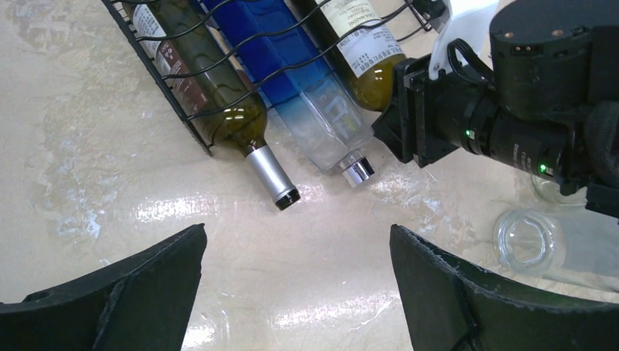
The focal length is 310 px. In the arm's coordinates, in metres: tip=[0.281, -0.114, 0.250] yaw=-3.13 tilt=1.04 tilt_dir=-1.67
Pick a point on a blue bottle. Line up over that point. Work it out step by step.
Blue bottle: at (317, 109)
Spot straight below the gripper: (269, 234)
Offset right in the image ≈ 0.044 m
Offset up in the image ≈ 0.134 m
Image right, in the arm's axes = (cos(yaw), sin(yaw)) = (cos(-3.13), sin(-3.13)) = (-1.000, -0.012)
Image up, in the arm's axes = (-sin(yaw), cos(yaw)) = (0.012, -1.000)
Move = offset right × image right + offset up × image up = 0.044 × (-1.000, -0.012) + 0.134 × (0.012, -1.000) = (-0.042, -0.135) m
Target = tip + move = (0.281, -0.114) + (-0.042, -0.135) = (0.239, -0.249) m
Distance to move = √((-0.042)² + (-0.135)²) = 0.141 m
Already lined up (within 0.02 m)? 0.141 ≥ 0.02, so no
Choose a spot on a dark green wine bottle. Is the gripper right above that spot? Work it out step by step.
Dark green wine bottle: at (207, 91)
Spot straight below the gripper: (269, 234)
Offset right in the image ≈ -0.069 m
Offset up in the image ≈ 0.139 m
Image right, in the arm's axes = (cos(yaw), sin(yaw)) = (cos(-3.13), sin(-3.13)) = (-1.000, -0.012)
Image up, in the arm's axes = (-sin(yaw), cos(yaw)) = (0.012, -1.000)
Move = offset right × image right + offset up × image up = -0.069 × (-1.000, -0.012) + 0.139 × (0.012, -1.000) = (0.071, -0.138) m
Target = tip + move = (0.281, -0.114) + (0.071, -0.138) = (0.352, -0.252) m
Distance to move = √(0.071² + (-0.138)²) = 0.155 m
Lined up (within 0.02 m)? 0.155 ≥ 0.02, so no
